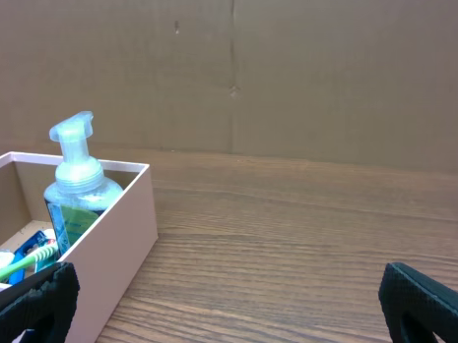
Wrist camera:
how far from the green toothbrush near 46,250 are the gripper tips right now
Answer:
29.6 cm
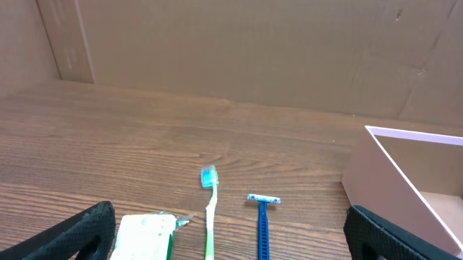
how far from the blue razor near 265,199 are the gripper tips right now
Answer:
22.8 cm
